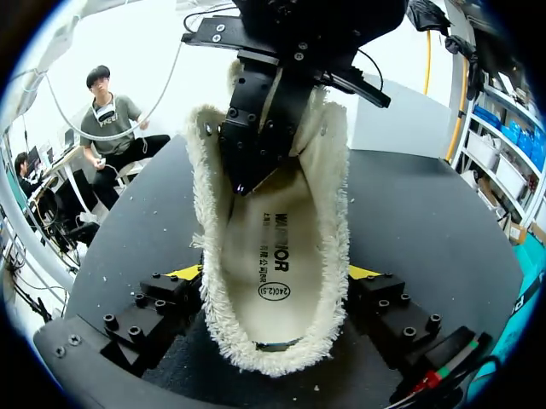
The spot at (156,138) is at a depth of 1.13 m.
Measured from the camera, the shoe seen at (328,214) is 0.09 m away.
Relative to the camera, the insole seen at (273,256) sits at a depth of 0.11 m.
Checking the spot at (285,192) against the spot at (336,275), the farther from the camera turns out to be the spot at (285,192).
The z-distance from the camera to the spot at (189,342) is 0.08 m.
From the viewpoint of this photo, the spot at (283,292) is 0.09 m away.
